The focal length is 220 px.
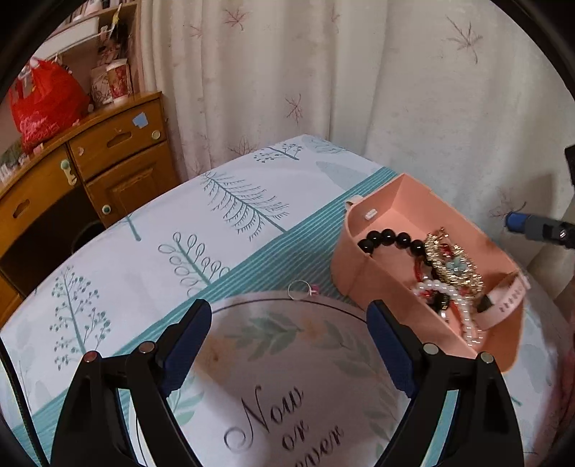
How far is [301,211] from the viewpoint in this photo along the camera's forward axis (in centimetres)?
22.5

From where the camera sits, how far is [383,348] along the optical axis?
0.282 ft

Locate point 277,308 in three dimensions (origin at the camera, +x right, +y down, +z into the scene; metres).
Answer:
(-0.006, 0.046, 0.154)

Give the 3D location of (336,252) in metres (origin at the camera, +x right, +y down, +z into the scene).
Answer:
(0.036, 0.007, 0.158)

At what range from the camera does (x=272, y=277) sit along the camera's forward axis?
172 millimetres

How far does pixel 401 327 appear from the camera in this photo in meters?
0.082

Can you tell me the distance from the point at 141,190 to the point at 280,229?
28.29 inches

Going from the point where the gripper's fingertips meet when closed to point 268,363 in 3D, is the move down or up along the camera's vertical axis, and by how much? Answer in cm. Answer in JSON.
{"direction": "down", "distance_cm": 4.2}

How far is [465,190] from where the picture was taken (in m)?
0.240

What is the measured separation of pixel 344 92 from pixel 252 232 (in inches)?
12.58

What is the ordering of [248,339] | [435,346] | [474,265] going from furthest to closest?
[474,265] → [248,339] → [435,346]

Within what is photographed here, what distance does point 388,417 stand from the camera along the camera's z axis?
10.0 centimetres

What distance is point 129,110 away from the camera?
46.7 cm

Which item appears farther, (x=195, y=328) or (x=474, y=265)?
(x=474, y=265)

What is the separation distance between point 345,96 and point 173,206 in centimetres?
34.1

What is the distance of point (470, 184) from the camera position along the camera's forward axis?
0.229 metres

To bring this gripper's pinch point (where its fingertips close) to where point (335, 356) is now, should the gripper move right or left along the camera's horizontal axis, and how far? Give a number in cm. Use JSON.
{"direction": "right", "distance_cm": 3.3}

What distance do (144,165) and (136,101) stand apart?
9.29 inches

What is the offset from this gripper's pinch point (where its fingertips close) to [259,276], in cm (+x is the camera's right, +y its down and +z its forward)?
(-2.1, -0.9, 4.1)

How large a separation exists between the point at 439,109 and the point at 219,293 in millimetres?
328

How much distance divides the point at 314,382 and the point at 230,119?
1.724ft

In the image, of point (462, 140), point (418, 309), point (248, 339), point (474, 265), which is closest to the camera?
point (418, 309)

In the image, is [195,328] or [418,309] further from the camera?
[418,309]

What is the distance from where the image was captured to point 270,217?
0.708 ft

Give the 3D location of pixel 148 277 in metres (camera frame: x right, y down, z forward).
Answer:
(-0.117, 0.029, 0.161)

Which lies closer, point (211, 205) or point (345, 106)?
point (211, 205)

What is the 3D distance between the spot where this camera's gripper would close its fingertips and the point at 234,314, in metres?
0.043
